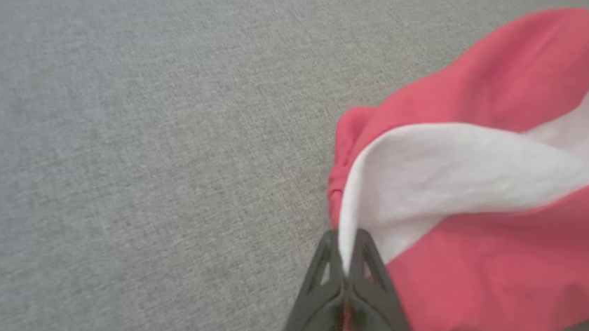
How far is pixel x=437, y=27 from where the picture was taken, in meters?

Approximately 0.220 meters

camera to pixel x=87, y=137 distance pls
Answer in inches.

Approximately 5.7 inches

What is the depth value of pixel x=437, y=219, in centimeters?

Approximately 9.9 centimeters

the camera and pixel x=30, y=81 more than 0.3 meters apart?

No

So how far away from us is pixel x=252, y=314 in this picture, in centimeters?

Approximately 10.9 centimeters

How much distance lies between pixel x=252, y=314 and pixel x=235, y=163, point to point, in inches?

Approximately 2.3 inches

